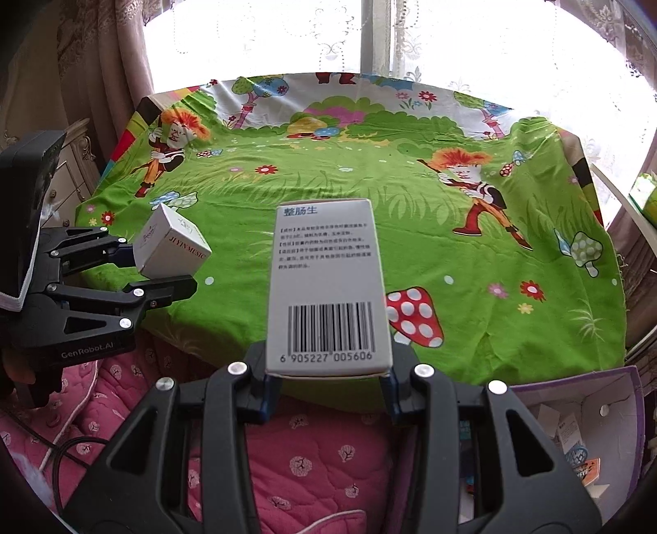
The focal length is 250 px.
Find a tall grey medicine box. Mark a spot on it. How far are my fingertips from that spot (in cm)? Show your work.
Where the fingertips would meet: pixel (334, 325), depth ≈ 12.9 cm
Tall grey medicine box: pixel (328, 287), depth ≈ 8.2 cm
Forward = object depth − fingertip depth = 8.2 − 12.9 = -4.7 cm
Right of the fingertips ≈ -0.2 cm
Down from the fingertips ≈ -2.6 cm
Total distance = √(forward² + right² + down²) = √((-4.7)² + (-0.2)² + (-2.6)²) = 5.4 cm
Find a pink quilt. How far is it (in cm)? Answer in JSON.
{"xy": [311, 456], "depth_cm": 16.0}
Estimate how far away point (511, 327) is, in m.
0.18
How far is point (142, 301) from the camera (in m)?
0.12
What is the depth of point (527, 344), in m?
0.16
